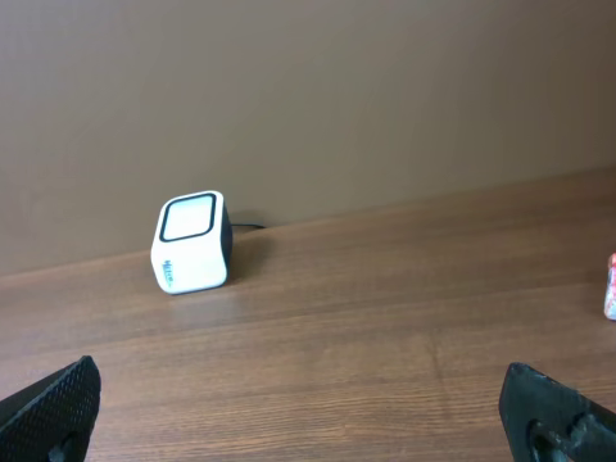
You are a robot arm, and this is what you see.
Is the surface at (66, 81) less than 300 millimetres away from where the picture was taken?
no
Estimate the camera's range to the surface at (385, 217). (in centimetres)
about 60.0 centimetres
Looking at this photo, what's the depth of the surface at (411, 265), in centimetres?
about 47.8 centimetres
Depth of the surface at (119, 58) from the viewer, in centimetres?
about 54.9 centimetres
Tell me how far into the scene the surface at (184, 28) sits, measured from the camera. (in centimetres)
about 53.2 centimetres
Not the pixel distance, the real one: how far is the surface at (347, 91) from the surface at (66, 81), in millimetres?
about 387 millimetres
